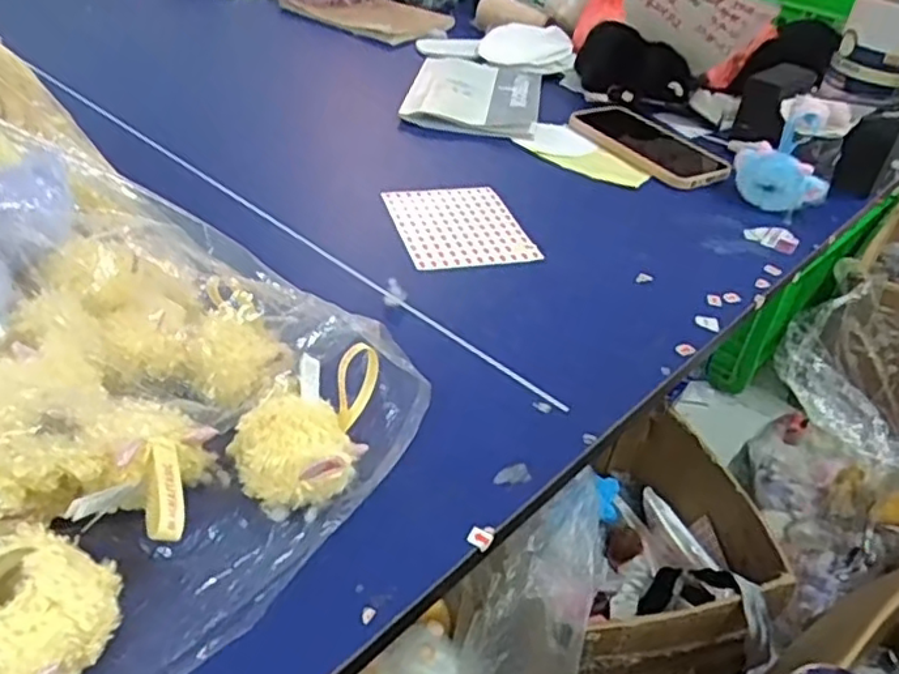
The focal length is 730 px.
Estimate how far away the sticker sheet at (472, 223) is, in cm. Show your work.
Edges: (380, 194), (543, 259)
Real span ≈ 14.3 cm
Span in the image = √((543 - 380)² + (259 - 194)²) = 175 px
Distance = focal length · real span / span in the image = 730 · 14.3 / 175 = 59.7 cm
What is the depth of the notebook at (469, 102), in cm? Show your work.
Edges: (406, 92), (539, 110)
Real span ≈ 15.0 cm
Span in the image = √((539 - 406)² + (110 - 92)²) = 134 px
Distance = focal length · real span / span in the image = 730 · 15.0 / 134 = 81.7 cm
